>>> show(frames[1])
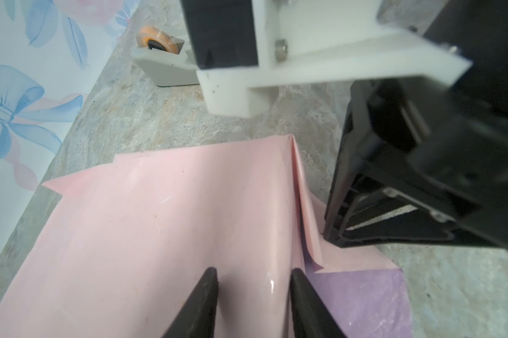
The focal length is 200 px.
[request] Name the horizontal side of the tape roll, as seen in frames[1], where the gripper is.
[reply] right
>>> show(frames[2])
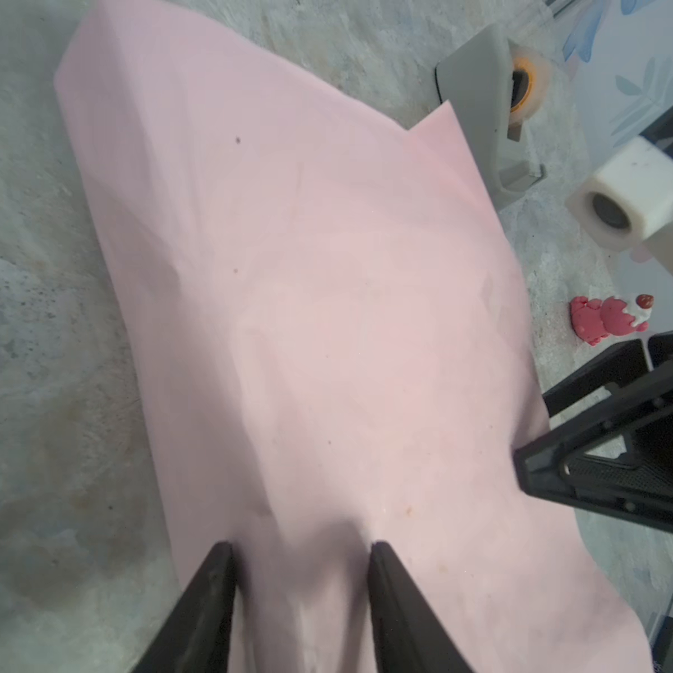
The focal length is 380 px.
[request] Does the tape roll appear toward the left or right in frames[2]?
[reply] right
